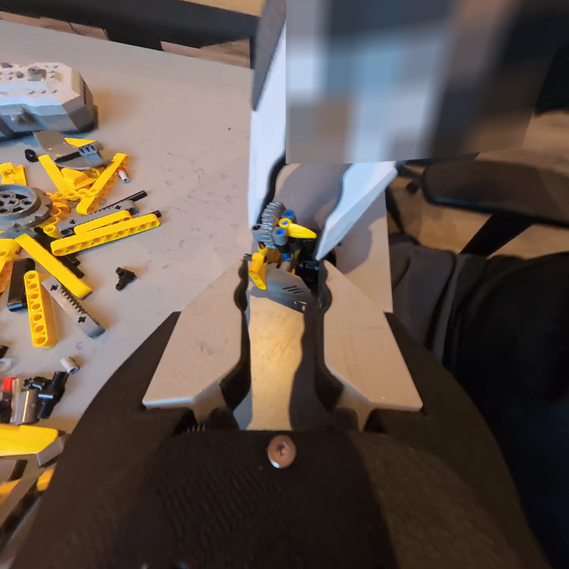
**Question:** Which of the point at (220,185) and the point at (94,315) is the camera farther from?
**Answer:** the point at (220,185)

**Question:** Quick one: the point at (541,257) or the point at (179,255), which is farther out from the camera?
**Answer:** the point at (541,257)

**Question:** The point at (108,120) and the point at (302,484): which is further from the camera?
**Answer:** the point at (108,120)

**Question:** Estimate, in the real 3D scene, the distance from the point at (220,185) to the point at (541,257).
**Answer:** 34.1 centimetres

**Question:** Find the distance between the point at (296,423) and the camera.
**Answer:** 14.6 centimetres

